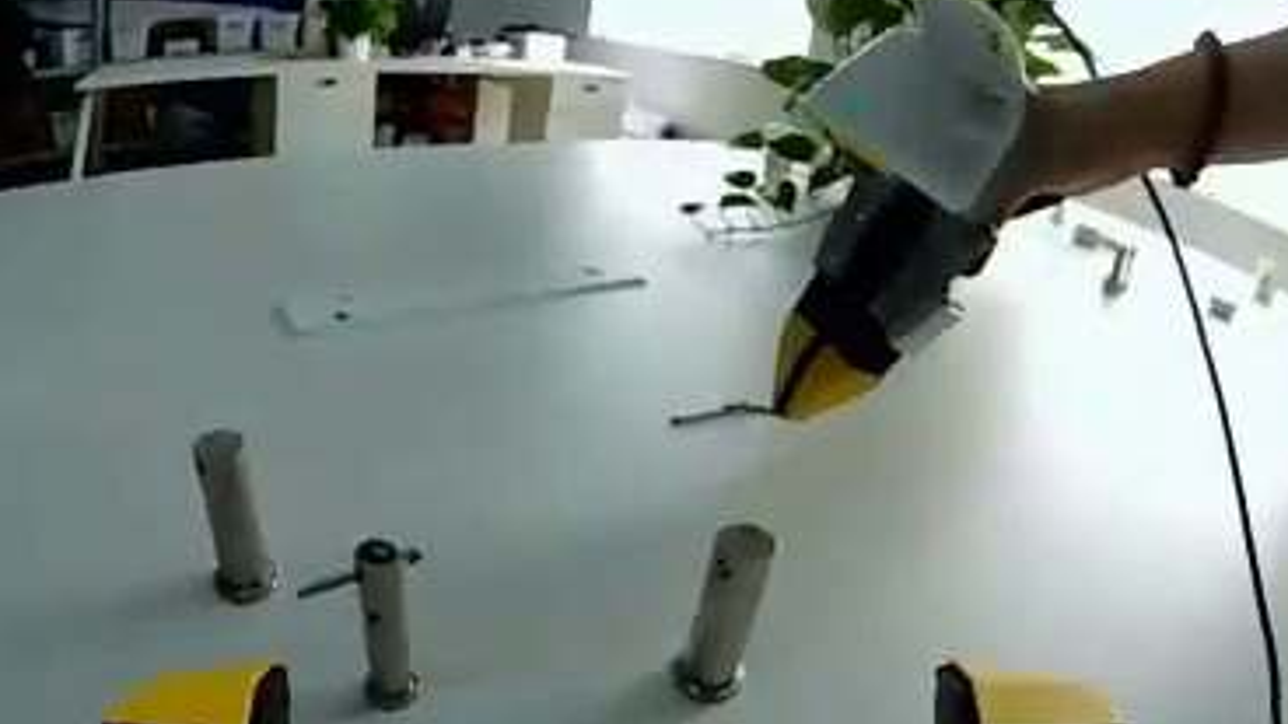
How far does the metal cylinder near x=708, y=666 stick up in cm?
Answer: roughly 6.4 centimetres
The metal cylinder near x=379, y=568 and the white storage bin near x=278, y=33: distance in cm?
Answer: roughly 541.9 centimetres
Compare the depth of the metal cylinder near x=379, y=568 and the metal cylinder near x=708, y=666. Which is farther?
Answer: the metal cylinder near x=708, y=666
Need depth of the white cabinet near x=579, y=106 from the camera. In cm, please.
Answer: roughly 331.0 centimetres
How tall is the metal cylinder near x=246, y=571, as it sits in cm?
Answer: roughly 6.4 centimetres
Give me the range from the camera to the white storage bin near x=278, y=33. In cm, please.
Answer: roughly 458.4 centimetres
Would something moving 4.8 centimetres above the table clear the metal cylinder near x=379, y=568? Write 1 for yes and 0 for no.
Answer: 0
